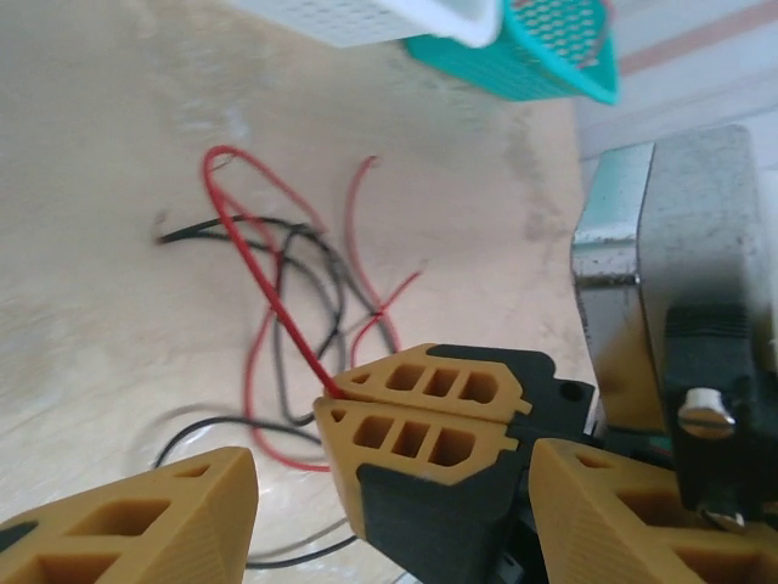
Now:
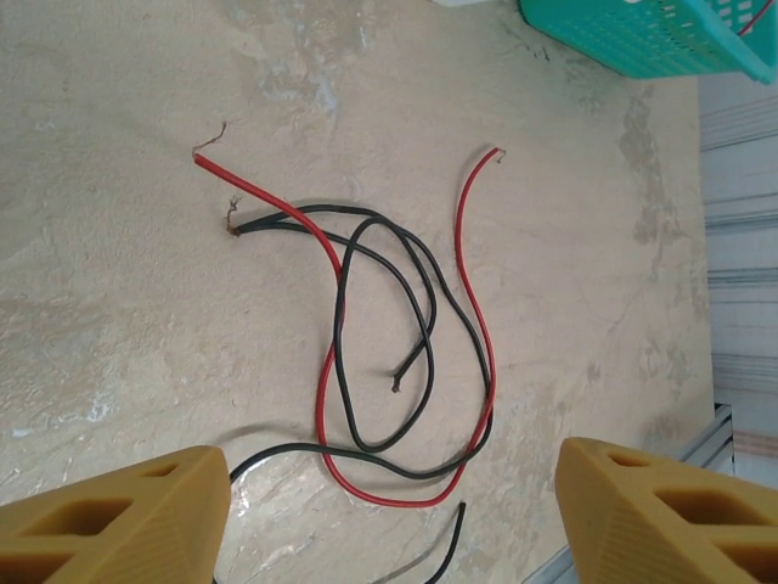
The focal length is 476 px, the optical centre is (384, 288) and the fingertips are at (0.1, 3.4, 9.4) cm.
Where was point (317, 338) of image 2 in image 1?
[242, 330]
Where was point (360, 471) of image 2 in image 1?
[287, 442]
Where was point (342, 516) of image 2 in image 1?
[274, 482]
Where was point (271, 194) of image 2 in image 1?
[191, 208]
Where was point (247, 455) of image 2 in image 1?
[179, 431]
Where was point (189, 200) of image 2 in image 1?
[119, 216]
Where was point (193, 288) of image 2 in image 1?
[128, 290]
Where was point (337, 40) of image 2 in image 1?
[245, 78]
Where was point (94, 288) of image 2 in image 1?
[40, 292]
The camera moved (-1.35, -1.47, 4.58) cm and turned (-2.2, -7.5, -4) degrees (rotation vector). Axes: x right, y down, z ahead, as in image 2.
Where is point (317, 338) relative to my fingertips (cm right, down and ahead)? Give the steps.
Same point in image 1: (242, 330)
Lens distortion: small
Without the rotation = (242, 330) rotated by (2.2, 7.5, 4) degrees = (306, 303)
Shift in y = 303 - 338 = -35 px
Pixels from centre = 303 - 288 = 15 px
Depth = (focal length × move down - pixels from centre × move ahead) / shift = (476 × (-1.47) - 15 × 4.58) / (-35) = (-699.72 - 68.7) / (-35) = -768.42 / (-35) = 22.0 cm
Right of the camera = (x - centre x) × depth / focal length = (317 - 384) × 22.0 / 476 = -3.1 cm
Down from the camera = (y - centre y) × depth / focal length = (338 - 288) × 22.0 / 476 = 2.3 cm
From the fingertips = (right, down, depth) - fingertips = (-3.1, 2.3, 22.0) - (0.1, 3.4, 9.4) = (-3.2, -1.1, 12.6) cm
Between the fingers? no
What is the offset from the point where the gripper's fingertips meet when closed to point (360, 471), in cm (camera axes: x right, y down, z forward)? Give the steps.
Same point in image 1: (287, 442)
Lens distortion: small
Without the rotation = (287, 442) rotated by (2.2, 7.5, 4) degrees = (342, 415)
Shift in y = 415 - 471 = -56 px
Pixels from centre = 415 - 288 = 127 px
Depth = (focal length × move down - pixels from centre × move ahead) / shift = (476 × (-1.47) - 127 × 4.58) / (-56) = (-699.72 - 581.66) / (-56) = -1281.38 / (-56) = 22.9 cm
Right of the camera = (x - centre x) × depth / focal length = (360 - 384) × 22.9 / 476 = -1.2 cm
Down from the camera = (y - centre y) × depth / focal length = (471 - 288) × 22.9 / 476 = 8.8 cm
From the fingertips = (right, down, depth) - fingertips = (-1.2, 8.8, 22.9) - (0.1, 3.4, 9.4) = (-1.3, 5.4, 13.5) cm
Between the fingers? no
